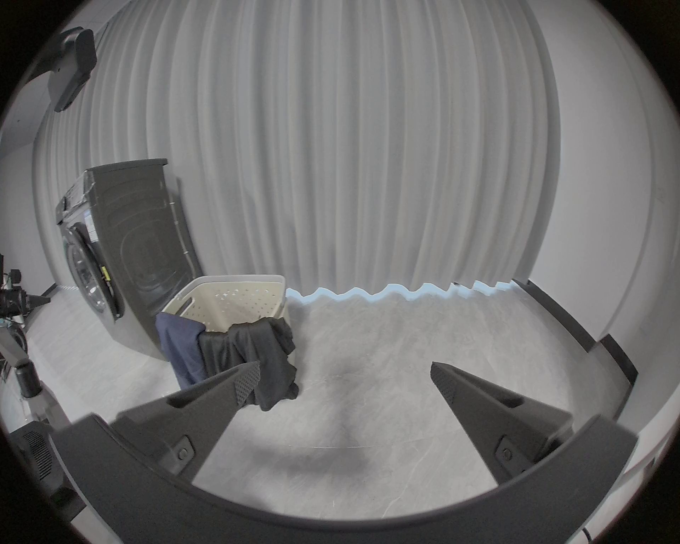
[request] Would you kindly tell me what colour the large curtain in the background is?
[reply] Light grey
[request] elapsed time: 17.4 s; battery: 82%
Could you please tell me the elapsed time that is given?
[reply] The elapsed time given is 17.4 s.
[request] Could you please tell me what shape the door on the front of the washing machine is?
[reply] The door on the front of the washing machine is round.
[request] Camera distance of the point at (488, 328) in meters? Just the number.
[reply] 0.797
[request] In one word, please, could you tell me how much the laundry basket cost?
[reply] Unknown
